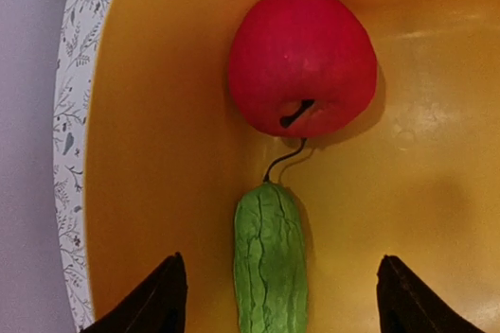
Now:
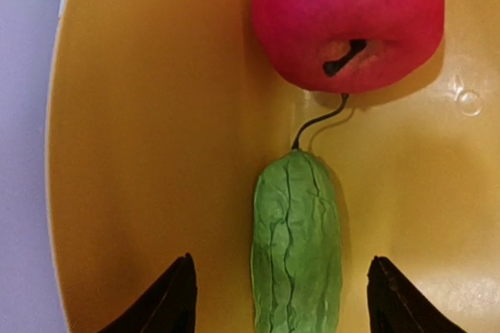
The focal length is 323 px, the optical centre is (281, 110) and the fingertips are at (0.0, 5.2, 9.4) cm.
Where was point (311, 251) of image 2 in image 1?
[279, 260]
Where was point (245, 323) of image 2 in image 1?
[231, 324]
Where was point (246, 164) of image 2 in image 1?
[227, 193]
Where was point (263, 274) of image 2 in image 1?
[243, 280]
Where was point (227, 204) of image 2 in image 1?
[213, 225]
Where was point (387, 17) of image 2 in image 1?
[323, 85]
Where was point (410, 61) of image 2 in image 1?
[349, 112]
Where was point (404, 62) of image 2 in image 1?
[344, 114]
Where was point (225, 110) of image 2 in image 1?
[210, 151]
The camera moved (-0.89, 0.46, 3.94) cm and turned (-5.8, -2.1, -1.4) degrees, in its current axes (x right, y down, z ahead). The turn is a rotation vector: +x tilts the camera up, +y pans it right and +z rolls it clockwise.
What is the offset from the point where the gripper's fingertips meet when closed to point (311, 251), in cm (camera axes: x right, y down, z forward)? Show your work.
Same point in image 1: (279, 260)
Lens distortion: too large to triangulate
Estimated depth ~ 12.0 cm
Right of the camera ~ 1.2 cm
Down from the camera ~ 5.6 cm
Offset = (right, down, depth) - fingertips = (1.2, 5.6, 12.0) - (0.0, 5.2, 9.4) = (1.2, 0.4, 2.6) cm
Would closing now pinch that exact spot? no
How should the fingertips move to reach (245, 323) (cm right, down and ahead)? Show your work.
Same point in image 1: (231, 324)
Lens distortion: too large to triangulate
Estimated depth ~ 13.0 cm
Right of the camera ~ -1.7 cm
Down from the camera ~ 10.1 cm
Offset = (right, down, depth) - fingertips = (-1.7, 10.1, 13.0) - (0.0, 5.2, 9.4) = (-1.7, 4.9, 3.6) cm
Would closing now pinch that exact spot? no
